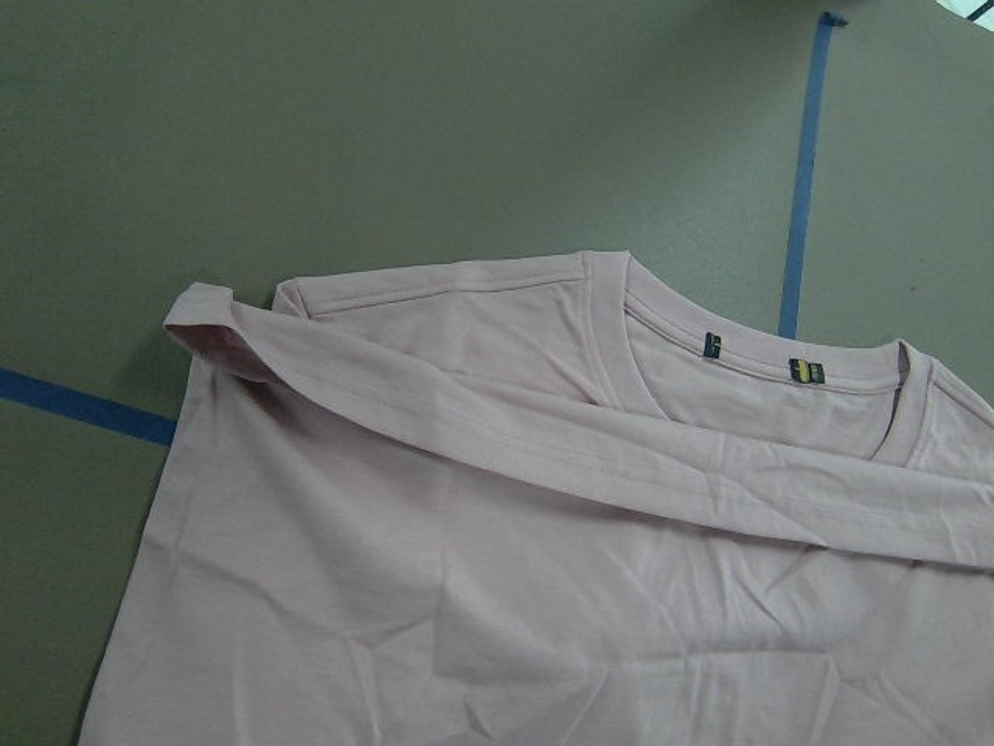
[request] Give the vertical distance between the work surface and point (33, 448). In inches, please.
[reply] 0.0
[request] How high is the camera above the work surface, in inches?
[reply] 11.3
